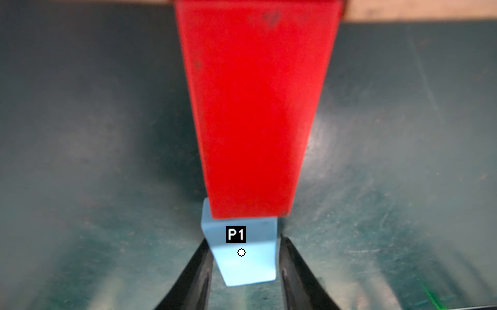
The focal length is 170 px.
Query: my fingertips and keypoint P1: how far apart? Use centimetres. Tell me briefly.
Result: I estimate 1.7 cm.
